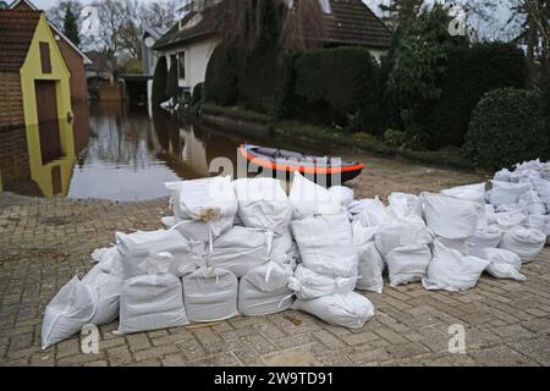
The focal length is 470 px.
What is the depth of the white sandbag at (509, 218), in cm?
492.6
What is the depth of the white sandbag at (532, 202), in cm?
544.1
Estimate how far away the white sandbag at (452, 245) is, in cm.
415.6
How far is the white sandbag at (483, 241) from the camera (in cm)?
446.1
